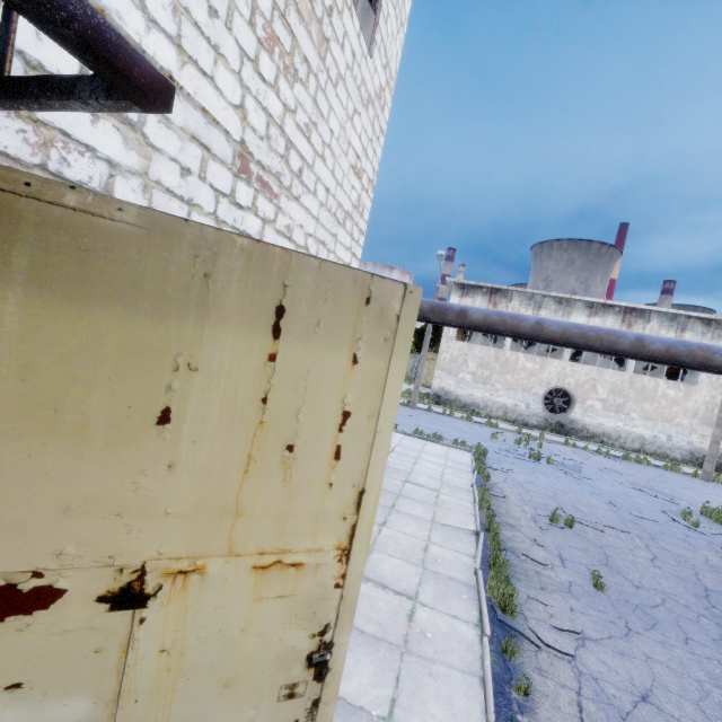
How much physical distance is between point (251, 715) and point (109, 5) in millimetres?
4482

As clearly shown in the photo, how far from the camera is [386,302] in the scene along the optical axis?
226 centimetres

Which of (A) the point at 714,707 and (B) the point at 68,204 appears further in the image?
(A) the point at 714,707

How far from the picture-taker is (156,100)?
1049 millimetres

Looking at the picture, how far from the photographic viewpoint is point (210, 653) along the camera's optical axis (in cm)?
211

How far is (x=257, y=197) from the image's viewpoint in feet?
12.9

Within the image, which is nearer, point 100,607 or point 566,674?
point 100,607

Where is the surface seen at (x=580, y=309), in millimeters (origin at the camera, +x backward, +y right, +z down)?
(-26047, 15832, -3704)

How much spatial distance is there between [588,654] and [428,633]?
8.04 ft

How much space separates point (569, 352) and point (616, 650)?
24.1 meters

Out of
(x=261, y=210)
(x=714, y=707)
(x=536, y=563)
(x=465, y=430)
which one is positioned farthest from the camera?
(x=465, y=430)

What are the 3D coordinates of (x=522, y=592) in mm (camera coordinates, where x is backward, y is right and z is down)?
(-6484, 2908, 4164)

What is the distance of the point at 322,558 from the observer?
7.59 feet

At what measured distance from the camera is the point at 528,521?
9.71 m

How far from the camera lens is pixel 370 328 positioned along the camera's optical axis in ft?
7.34

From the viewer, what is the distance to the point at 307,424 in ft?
7.08

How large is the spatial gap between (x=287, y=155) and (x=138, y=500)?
398 cm

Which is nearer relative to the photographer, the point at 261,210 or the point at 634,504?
the point at 261,210

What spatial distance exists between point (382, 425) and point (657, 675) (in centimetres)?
646

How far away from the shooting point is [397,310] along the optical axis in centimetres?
230

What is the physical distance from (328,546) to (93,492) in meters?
1.35

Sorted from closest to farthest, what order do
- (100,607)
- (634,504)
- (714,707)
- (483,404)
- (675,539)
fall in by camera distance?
(100,607) → (714,707) → (675,539) → (634,504) → (483,404)

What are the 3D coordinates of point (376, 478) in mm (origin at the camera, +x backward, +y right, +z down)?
(-2393, 101, 781)
